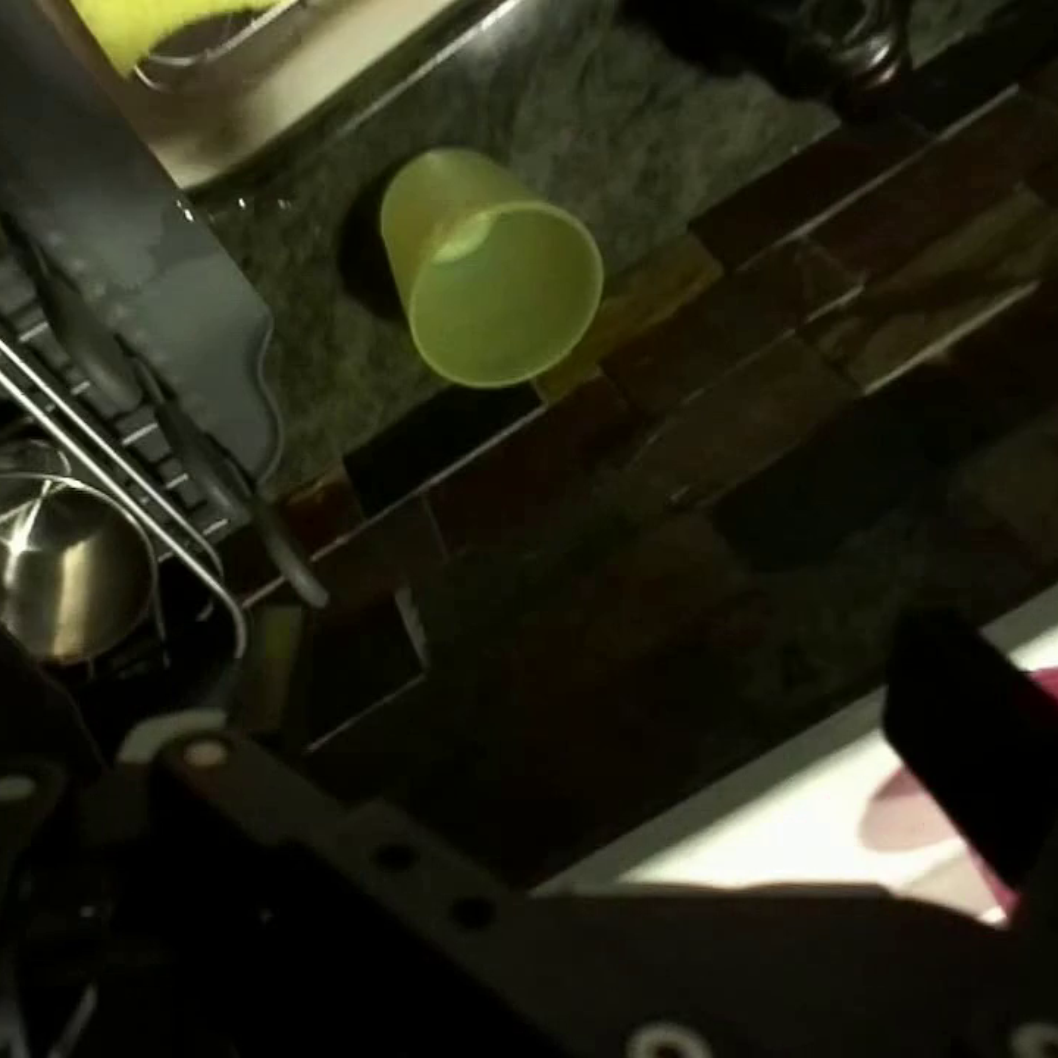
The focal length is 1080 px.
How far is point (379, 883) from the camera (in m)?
0.09
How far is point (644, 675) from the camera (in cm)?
37.6
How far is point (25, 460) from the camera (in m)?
0.40
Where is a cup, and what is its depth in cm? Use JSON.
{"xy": [497, 266], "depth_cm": 43.6}
